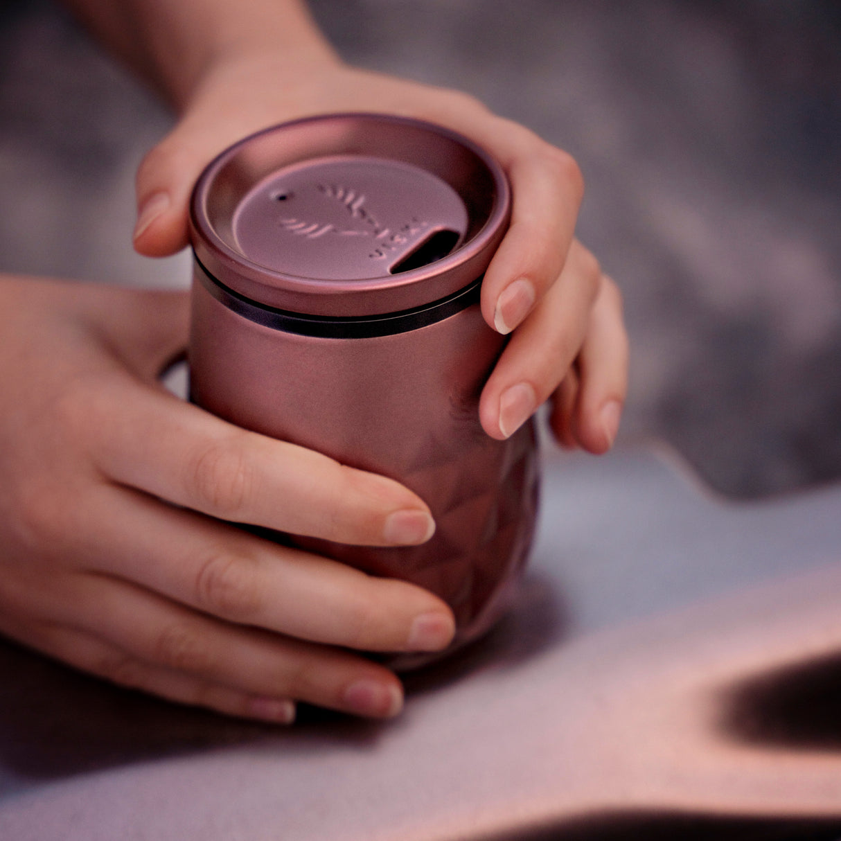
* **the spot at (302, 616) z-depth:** 12.7 inches
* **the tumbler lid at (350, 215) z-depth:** 12.2 inches
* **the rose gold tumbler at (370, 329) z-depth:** 11.1 inches
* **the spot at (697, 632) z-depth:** 15.2 inches
